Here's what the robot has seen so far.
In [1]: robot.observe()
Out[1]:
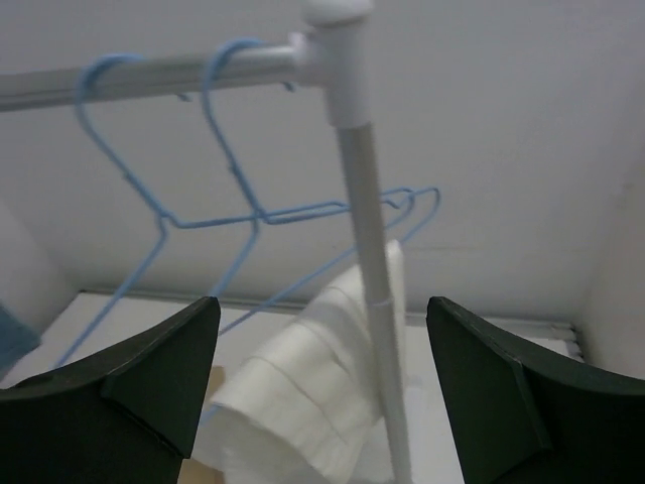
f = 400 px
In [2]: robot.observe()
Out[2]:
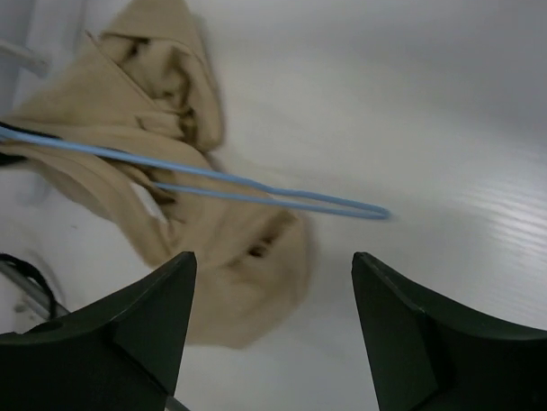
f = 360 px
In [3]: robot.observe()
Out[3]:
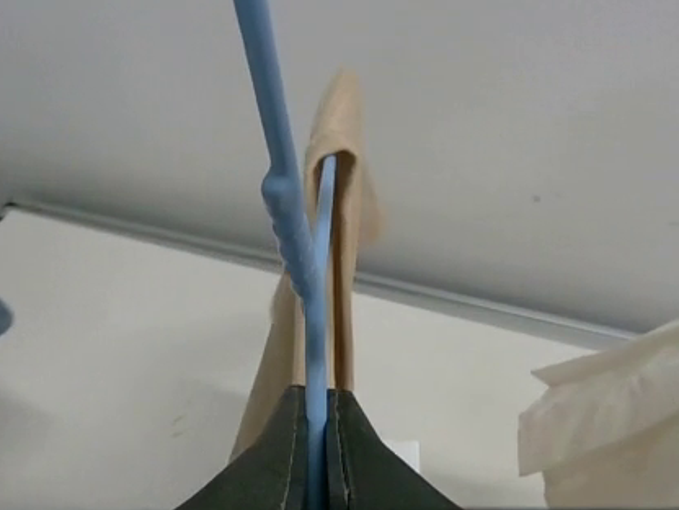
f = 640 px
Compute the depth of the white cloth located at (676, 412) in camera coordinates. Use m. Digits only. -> 0.284
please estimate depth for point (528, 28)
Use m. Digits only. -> 0.523
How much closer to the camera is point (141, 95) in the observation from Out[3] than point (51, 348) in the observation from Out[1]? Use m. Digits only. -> 0.157
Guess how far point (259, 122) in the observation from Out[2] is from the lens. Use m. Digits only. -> 0.322
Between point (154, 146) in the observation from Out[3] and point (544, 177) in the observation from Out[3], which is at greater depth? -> point (154, 146) in the observation from Out[3]
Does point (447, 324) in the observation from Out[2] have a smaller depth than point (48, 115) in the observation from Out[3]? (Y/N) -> Y.
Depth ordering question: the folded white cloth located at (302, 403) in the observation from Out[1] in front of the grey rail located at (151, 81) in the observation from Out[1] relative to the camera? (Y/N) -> N.
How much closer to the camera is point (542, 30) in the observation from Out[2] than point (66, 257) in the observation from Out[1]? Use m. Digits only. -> 0.759
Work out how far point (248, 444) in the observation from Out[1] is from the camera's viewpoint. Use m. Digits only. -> 0.305
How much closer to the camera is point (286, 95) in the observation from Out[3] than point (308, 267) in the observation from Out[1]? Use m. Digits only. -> 0.164
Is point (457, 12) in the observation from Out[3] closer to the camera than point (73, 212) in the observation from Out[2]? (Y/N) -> N.
